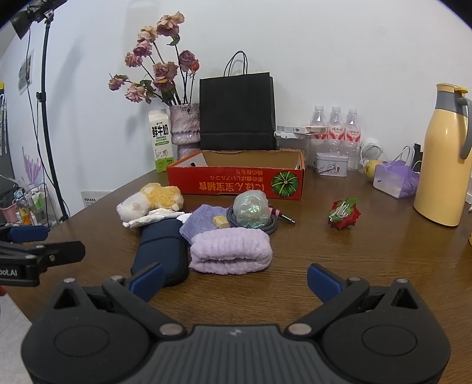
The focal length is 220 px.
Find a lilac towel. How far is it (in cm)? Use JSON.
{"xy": [228, 251], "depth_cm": 24.9}
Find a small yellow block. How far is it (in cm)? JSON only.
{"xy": [220, 221], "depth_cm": 36.9}
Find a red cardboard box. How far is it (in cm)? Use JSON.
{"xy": [205, 172], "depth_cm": 49.0}
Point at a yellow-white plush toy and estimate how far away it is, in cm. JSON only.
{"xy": [153, 196], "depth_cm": 41.3}
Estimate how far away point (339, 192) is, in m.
0.51
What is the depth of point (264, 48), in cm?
62.8
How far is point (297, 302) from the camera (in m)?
0.22
